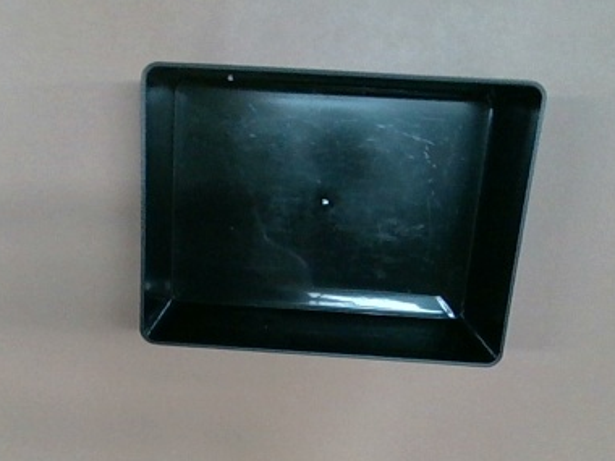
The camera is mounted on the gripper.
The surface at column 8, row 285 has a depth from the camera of 0.641 metres.
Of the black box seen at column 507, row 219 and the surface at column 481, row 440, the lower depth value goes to the black box seen at column 507, row 219.
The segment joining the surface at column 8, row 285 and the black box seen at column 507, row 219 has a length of 0.503 metres.
